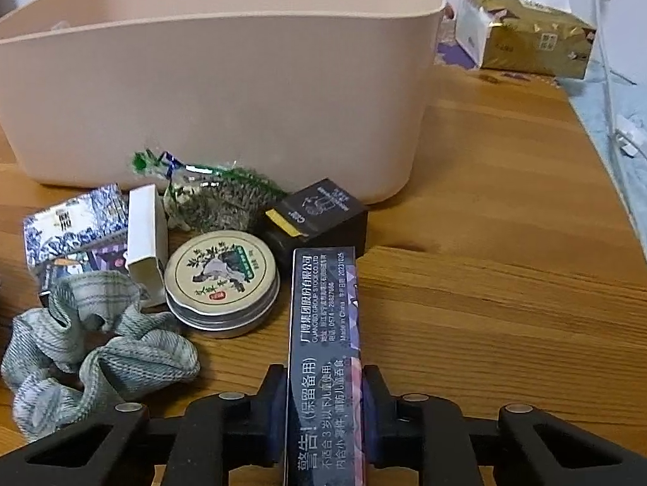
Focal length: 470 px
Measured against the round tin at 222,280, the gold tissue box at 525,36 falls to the right in the image.
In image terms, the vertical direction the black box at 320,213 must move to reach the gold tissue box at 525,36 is up.
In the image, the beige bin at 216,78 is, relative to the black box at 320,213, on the left.
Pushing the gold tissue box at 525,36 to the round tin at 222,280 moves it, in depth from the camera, closer
